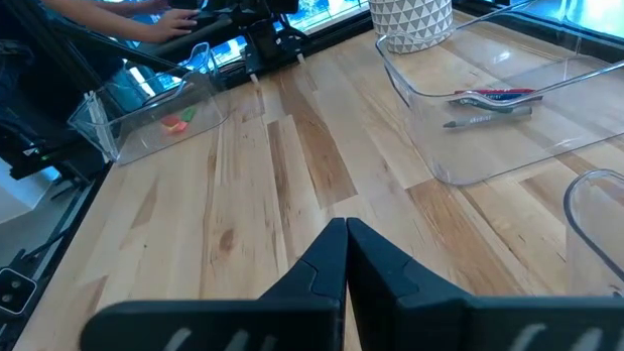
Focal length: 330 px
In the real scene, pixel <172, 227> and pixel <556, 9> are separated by 635 mm, point to point.
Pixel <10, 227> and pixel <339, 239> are 3358 mm apart.
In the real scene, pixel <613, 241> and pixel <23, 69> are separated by 1057 mm, point to point.
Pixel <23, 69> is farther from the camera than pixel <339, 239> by 664 mm.
